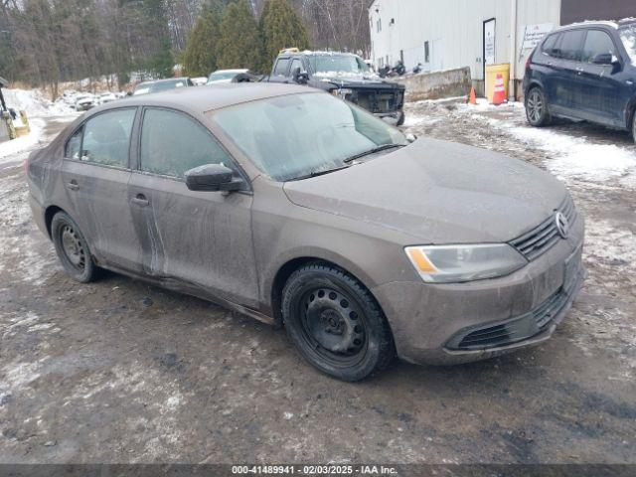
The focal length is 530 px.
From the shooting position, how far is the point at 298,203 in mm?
2990

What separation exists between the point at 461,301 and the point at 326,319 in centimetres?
85

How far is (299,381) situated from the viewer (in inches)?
124

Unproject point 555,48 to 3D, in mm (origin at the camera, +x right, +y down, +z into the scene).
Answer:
(4275, -3433, 9484)

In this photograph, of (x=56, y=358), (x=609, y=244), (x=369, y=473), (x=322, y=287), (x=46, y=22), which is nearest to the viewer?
(x=369, y=473)

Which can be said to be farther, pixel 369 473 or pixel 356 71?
pixel 356 71

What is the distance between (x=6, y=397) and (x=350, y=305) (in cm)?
225

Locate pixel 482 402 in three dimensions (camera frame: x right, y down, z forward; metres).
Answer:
(0.88, 0.88, 2.81)

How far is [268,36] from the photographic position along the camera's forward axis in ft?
119

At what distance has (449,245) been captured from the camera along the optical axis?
8.46ft

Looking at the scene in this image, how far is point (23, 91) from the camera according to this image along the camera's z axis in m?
40.5

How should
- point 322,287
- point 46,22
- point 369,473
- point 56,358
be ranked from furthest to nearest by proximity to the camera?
point 46,22 > point 56,358 > point 322,287 > point 369,473

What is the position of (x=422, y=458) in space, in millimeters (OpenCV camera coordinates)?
(493, 1035, 2473)

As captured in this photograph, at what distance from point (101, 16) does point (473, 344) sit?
185ft

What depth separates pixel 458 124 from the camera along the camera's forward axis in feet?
38.7

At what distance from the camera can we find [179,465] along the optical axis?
8.48 ft

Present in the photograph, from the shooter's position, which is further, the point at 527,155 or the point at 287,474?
the point at 527,155

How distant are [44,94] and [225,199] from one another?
4960 centimetres

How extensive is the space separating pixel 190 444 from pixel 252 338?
106 cm

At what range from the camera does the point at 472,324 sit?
259 centimetres

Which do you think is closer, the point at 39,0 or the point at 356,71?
the point at 356,71

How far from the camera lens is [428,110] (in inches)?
594

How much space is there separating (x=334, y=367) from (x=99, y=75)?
5301 cm
